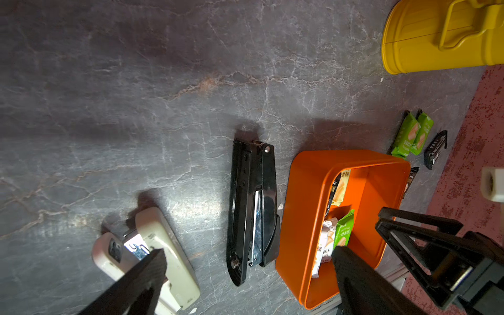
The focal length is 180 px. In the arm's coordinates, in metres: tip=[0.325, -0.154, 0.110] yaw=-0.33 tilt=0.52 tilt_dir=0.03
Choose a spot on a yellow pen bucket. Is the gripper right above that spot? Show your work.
Yellow pen bucket: pixel (438, 34)
Going straight down, the gripper lands at: (203, 183)
Gap right in the image: about 0.260 m
Gap up in the image: about 0.141 m
Image right, in the arm's axes = (cos(yaw), sin(yaw)) = (cos(-0.33), sin(-0.33)) = (0.946, -0.324)
Image up, in the arm's axes = (-sin(yaw), cos(yaw)) = (0.324, 0.946)
Move = gap right * image right + gap up * image up = 0.260 * (0.946, -0.324) + 0.141 * (0.324, 0.946) = (0.292, 0.049) m
Goal = tip + move = (0.325, -0.154) + (0.292, 0.049) = (0.617, -0.105) m
Length of the move = sqrt(0.292^2 + 0.049^2) = 0.296 m
Lined up (within 0.02 m)? 0.296 >= 0.02, so no
